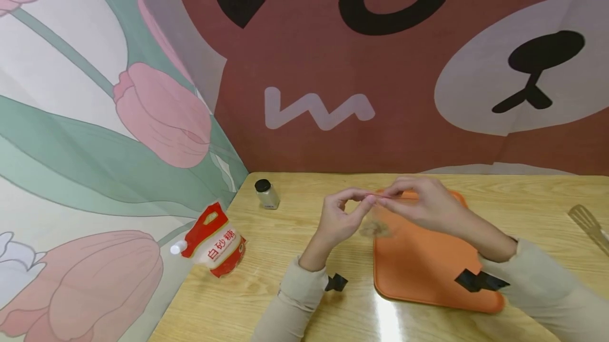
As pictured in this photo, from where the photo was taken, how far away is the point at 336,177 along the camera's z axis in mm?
740

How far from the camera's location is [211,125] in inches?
25.46

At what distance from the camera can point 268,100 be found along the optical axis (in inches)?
22.76

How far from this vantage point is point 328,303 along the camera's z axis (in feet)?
1.491

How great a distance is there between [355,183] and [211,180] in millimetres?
430

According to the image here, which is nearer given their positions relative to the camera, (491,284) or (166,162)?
(491,284)

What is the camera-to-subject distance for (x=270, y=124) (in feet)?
2.062

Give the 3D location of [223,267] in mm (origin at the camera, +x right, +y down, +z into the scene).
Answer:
(-182, 248, 521)

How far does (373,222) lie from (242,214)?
0.397 meters

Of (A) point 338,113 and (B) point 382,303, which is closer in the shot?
(B) point 382,303

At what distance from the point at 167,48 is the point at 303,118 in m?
0.349

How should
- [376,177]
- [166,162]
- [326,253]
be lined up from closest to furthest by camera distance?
[326,253] < [166,162] < [376,177]

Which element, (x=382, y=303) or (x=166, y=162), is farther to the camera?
(x=166, y=162)

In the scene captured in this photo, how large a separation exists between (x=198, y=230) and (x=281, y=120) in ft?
1.185

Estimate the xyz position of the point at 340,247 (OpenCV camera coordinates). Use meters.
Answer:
(0.093, 0.207, 0.545)

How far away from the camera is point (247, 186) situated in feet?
2.578

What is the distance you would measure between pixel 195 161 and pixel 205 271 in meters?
0.314

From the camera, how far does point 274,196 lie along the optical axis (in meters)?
0.654

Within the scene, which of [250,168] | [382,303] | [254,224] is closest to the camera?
[382,303]

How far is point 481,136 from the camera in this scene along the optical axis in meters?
0.544

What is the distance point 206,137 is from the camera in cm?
61.8

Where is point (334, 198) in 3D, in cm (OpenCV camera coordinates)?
(5.3, 5.0, 36.5)

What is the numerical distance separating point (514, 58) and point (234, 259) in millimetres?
733
